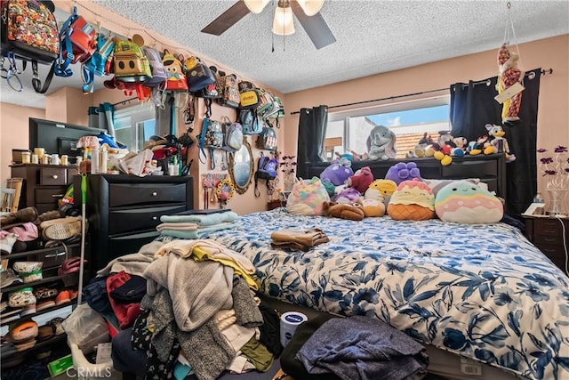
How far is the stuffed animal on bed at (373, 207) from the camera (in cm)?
229.3
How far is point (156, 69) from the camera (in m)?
2.146
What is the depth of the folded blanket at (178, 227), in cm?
164.6
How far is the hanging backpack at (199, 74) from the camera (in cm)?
251.8
